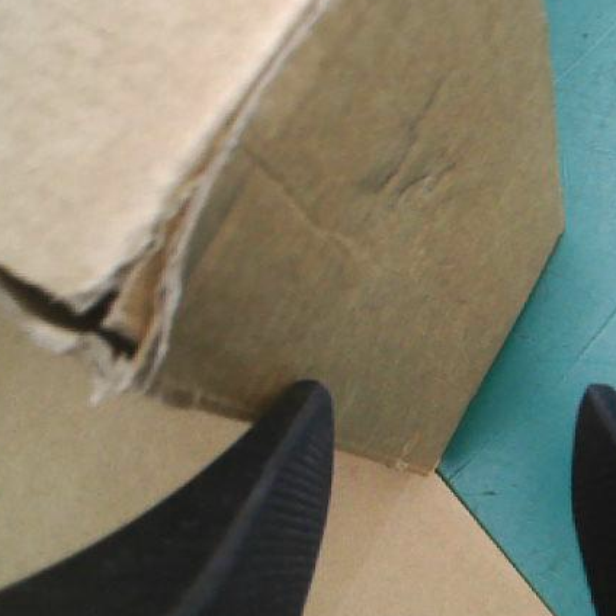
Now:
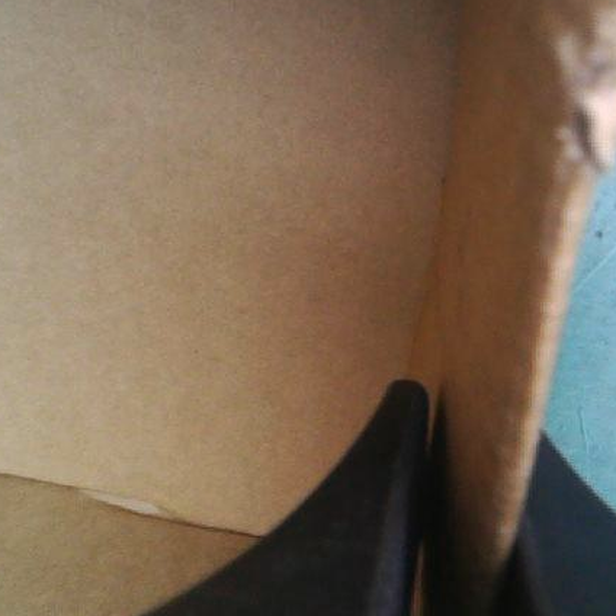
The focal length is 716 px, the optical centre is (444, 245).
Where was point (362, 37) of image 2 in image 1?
out of view
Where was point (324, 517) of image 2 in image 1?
on the gripper
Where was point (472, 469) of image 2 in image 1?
on the gripper
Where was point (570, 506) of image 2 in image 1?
on the gripper
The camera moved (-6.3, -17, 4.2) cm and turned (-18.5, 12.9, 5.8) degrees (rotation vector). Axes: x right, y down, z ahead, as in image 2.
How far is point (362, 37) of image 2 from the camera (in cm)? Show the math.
In image 1: out of view, so can't triangulate
Estimated depth ≈ 18.4 cm
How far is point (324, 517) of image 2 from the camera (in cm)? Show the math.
In image 1: it moves with the camera, so can't triangulate
Estimated depth ≈ 7.8 cm
